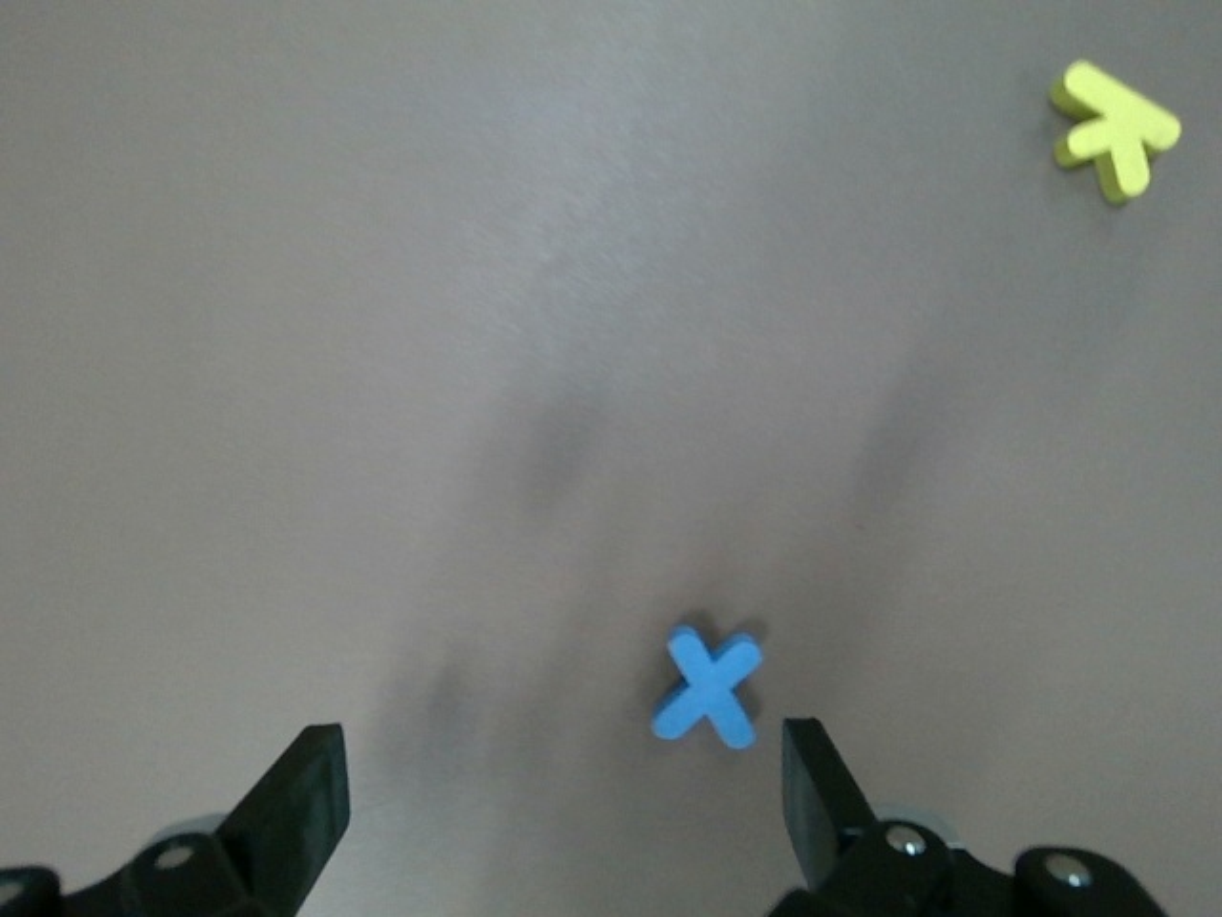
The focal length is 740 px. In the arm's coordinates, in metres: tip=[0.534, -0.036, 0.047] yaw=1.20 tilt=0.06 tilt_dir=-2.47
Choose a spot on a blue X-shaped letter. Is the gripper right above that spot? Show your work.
Blue X-shaped letter: pixel (711, 677)
Spot straight below the gripper: (586, 651)
Offset right in the picture ≈ 0.035 m
Offset up in the picture ≈ -0.006 m
Picture right, in the arm's axes = (cos(yaw), sin(yaw)) = (cos(1.20), sin(1.20)) = (0.362, 0.932)
Picture up, in the arm's axes = (-sin(yaw), cos(yaw)) = (-0.932, 0.362)
Move = offset right * picture right + offset up * picture up = 0.035 * (0.362, 0.932) + (-0.006) * (-0.932, 0.362) = (0.018, 0.030) m
Goal = tip + move = (0.534, -0.036) + (0.018, 0.030) = (0.552, -0.006) m
Length of the move = sqrt(0.018^2 + 0.030^2) = 0.035 m
Lined up (within 0.02 m)? 0.035 >= 0.02, so no
